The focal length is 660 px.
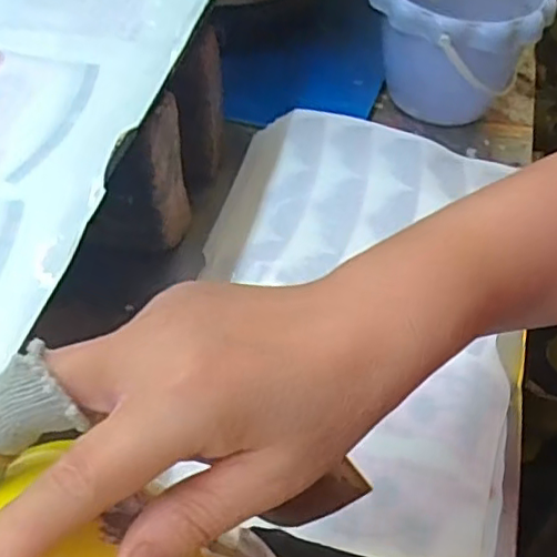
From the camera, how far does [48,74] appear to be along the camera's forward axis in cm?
44.3

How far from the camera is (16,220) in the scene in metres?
0.366

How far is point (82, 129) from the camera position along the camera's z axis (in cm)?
41.0

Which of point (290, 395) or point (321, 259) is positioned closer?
point (290, 395)

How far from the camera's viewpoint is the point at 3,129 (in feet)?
1.337

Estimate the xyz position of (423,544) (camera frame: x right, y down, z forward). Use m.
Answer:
(0.087, 0.160, 0.371)

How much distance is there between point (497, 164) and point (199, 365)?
496mm

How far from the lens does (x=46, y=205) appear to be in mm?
371

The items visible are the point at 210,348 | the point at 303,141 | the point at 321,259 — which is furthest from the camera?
the point at 303,141

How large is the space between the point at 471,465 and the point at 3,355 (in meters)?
0.281

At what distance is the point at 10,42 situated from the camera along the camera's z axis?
1.521 ft

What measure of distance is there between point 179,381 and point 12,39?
0.348 m

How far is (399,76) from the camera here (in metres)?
0.660

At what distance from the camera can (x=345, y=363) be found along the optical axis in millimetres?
224

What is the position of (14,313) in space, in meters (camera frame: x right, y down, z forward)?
(-0.119, 0.019, 0.324)

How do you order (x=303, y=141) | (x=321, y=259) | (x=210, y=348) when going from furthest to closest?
(x=303, y=141) > (x=321, y=259) > (x=210, y=348)

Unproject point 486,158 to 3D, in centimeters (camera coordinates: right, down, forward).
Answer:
(19.9, -11.1, 62.2)

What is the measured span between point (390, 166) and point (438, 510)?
0.321 meters

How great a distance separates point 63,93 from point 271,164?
0.692 feet

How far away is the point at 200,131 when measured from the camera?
55.6 centimetres

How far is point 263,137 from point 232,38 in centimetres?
11.1

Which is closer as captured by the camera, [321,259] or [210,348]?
[210,348]
